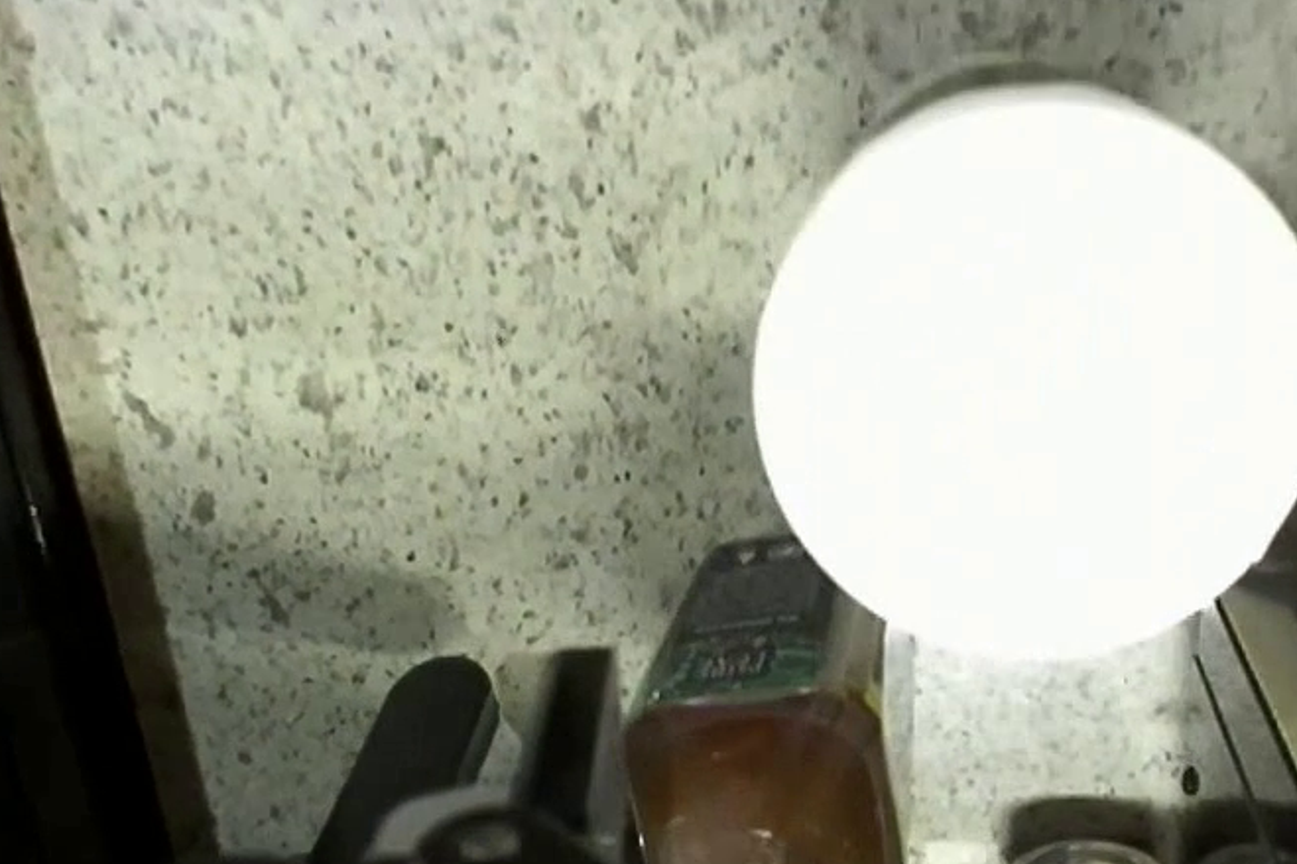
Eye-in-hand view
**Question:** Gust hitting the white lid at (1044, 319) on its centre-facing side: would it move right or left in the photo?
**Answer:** right

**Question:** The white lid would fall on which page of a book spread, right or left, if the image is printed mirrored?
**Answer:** left

